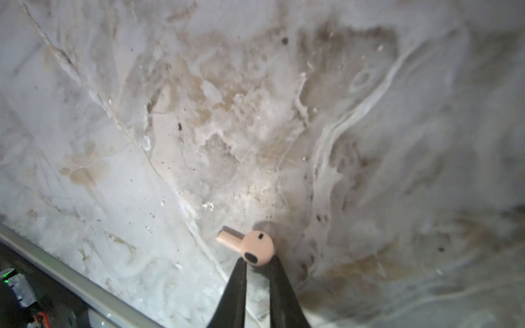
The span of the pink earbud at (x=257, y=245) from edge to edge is 1.4 centimeters.
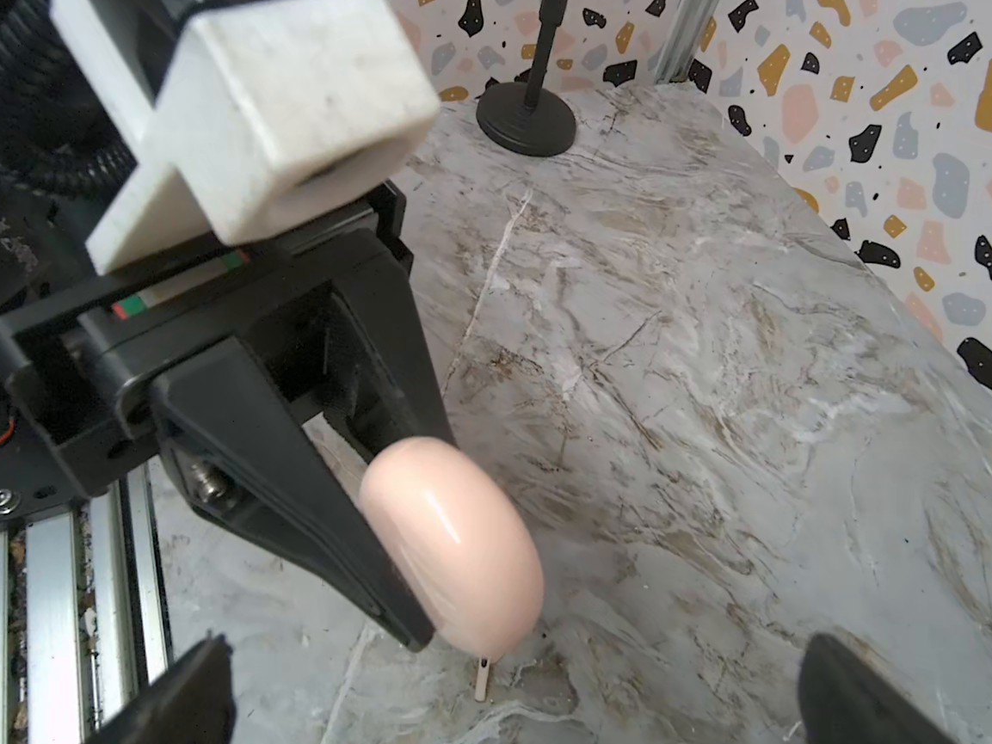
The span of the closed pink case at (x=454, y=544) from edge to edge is 2.8 centimeters.
